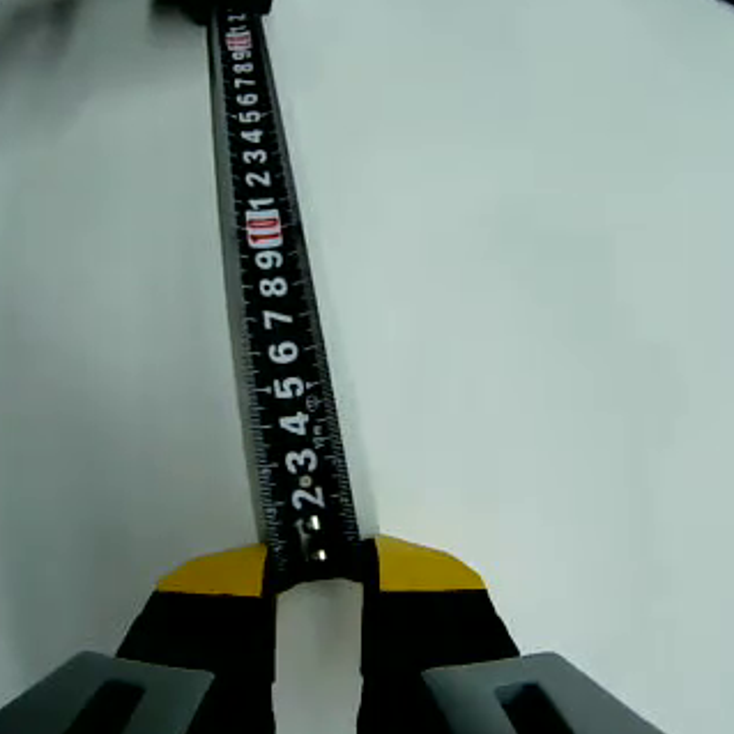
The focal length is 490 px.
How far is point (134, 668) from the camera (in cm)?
5.1
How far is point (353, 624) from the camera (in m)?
0.113
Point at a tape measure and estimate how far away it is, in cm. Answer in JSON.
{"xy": [302, 484], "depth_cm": 11.0}
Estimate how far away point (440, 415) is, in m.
0.134
